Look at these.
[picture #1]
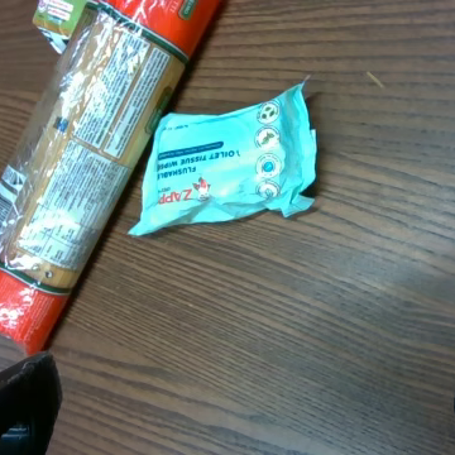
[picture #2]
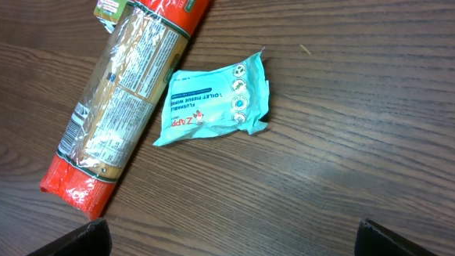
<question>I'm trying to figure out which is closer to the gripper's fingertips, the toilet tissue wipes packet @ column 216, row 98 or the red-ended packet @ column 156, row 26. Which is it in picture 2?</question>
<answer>The toilet tissue wipes packet.</answer>
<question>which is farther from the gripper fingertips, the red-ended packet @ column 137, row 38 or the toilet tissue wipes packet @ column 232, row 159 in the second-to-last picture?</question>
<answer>The red-ended packet.</answer>
